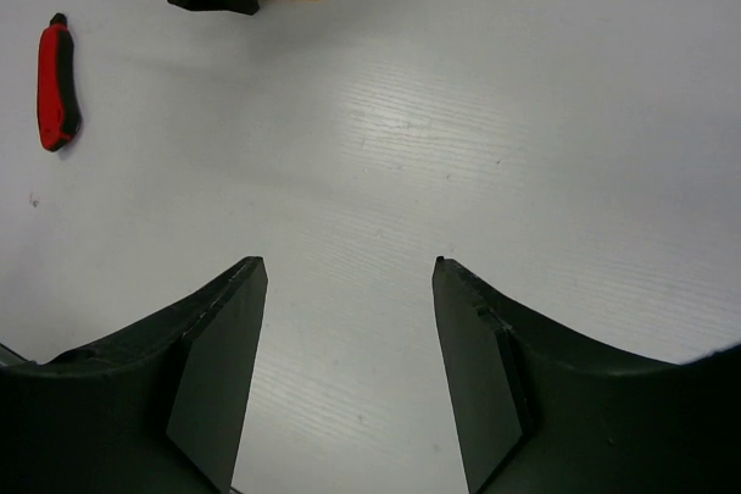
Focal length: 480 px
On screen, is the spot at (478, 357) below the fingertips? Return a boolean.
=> True
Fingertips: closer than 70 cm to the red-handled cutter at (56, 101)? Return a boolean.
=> True
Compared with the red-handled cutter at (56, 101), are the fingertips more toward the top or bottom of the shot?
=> Bottom
